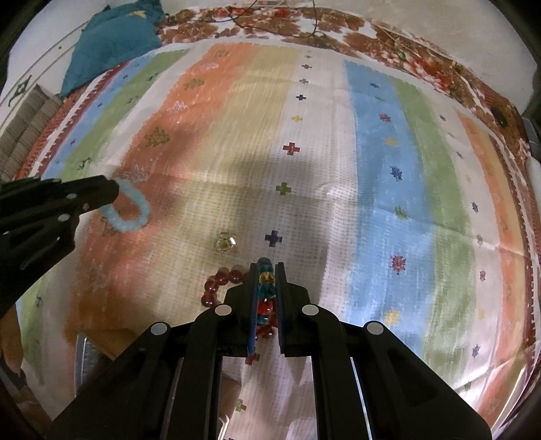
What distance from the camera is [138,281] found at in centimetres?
17.7

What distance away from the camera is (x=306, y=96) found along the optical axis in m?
0.28

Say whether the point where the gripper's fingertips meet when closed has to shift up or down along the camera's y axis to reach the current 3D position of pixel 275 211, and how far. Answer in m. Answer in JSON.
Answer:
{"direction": "up", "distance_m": 0.047}

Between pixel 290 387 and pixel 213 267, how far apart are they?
0.444ft

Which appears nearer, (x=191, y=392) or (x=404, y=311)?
(x=191, y=392)

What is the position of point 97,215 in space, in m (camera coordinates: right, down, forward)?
(-0.220, -0.007, 0.198)

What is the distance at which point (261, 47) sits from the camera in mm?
353

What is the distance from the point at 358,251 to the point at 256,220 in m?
0.11

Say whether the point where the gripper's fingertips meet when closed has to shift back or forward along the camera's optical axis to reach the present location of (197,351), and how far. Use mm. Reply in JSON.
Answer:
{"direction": "back", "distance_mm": 74}

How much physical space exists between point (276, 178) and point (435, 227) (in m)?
0.21

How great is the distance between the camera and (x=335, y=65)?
1.089 feet

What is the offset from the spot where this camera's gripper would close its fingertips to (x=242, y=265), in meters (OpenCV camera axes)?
(-0.026, 0.005, 0.059)

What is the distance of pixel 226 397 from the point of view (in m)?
0.14

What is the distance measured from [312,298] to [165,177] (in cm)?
20.9

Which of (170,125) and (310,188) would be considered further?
(170,125)

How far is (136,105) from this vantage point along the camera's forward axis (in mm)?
281

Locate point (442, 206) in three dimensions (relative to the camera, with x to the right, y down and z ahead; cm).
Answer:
(24.0, -2.1, 21.5)

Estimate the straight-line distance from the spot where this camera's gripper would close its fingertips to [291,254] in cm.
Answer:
6.6

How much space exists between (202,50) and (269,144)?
0.37 metres

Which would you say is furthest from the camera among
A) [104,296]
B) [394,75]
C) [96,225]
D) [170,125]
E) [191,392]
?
[394,75]

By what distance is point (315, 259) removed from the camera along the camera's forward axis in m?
0.19

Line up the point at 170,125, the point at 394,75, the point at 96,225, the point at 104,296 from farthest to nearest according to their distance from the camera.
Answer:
the point at 394,75 → the point at 170,125 → the point at 96,225 → the point at 104,296

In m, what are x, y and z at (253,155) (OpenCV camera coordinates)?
(-0.019, -0.077, 0.235)

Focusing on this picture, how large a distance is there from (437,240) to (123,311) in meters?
0.37

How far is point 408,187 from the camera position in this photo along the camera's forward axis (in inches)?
8.74

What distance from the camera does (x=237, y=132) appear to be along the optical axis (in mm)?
249

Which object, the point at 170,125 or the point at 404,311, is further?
the point at 170,125
